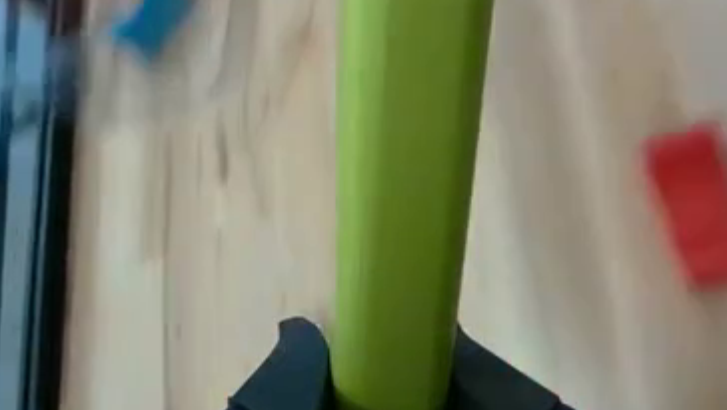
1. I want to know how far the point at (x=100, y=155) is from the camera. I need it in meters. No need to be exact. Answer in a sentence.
In this image, the depth of the point at (x=100, y=155) is roughly 0.48 m.
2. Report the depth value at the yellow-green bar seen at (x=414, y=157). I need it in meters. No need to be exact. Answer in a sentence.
The camera is separated from the yellow-green bar seen at (x=414, y=157) by 0.07 m.
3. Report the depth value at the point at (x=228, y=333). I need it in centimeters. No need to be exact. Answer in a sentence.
The z-distance from the camera to the point at (x=228, y=333) is 38 cm.
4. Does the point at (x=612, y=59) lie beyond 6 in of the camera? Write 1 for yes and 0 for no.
1
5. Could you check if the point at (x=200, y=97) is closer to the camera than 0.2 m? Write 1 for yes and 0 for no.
0
